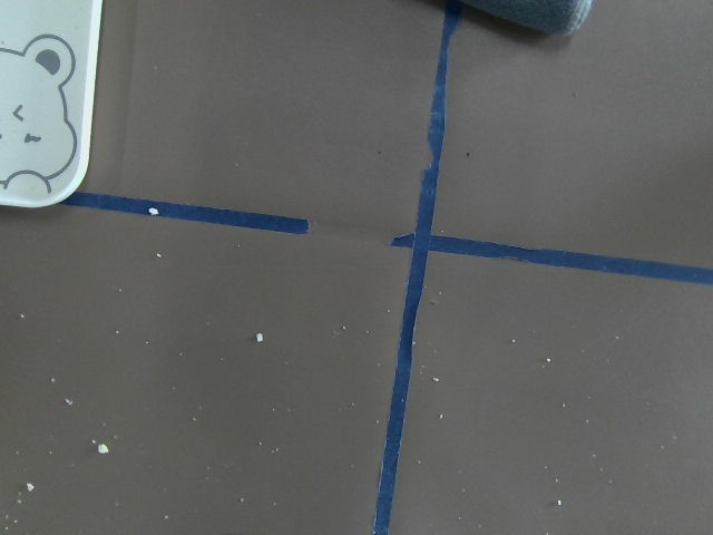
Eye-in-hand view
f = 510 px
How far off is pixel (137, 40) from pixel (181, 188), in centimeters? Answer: ~9.9 centimeters
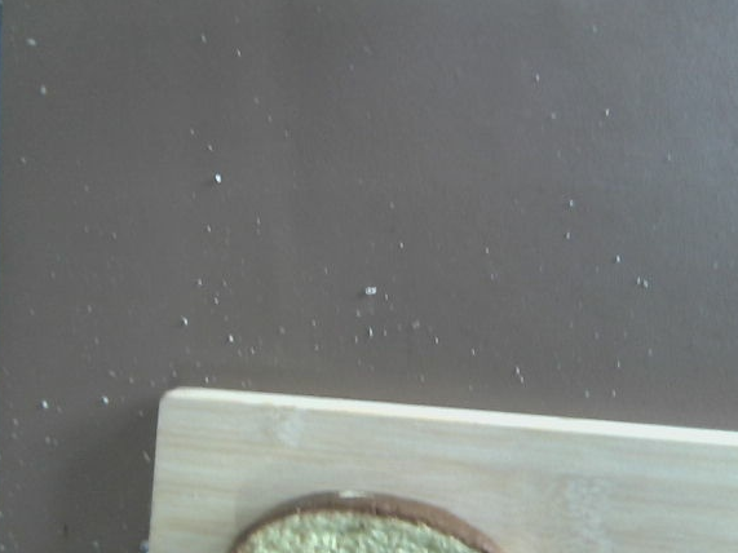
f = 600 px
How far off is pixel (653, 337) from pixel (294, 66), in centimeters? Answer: ~18.2 centimeters
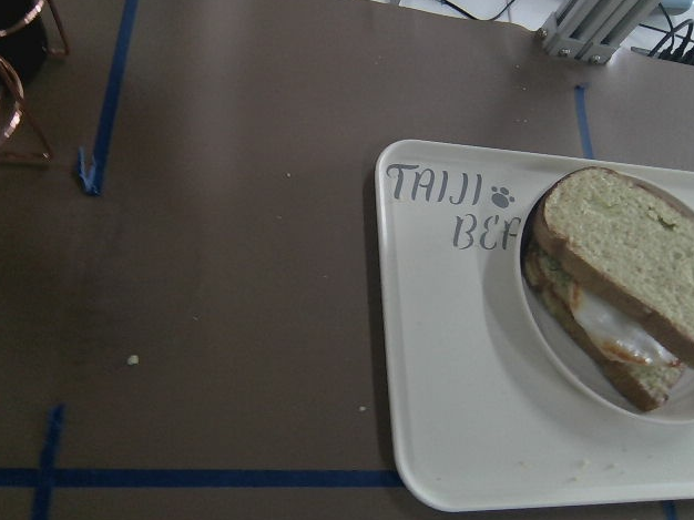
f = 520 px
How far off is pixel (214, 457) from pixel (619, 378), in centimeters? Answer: ~28.3 centimeters
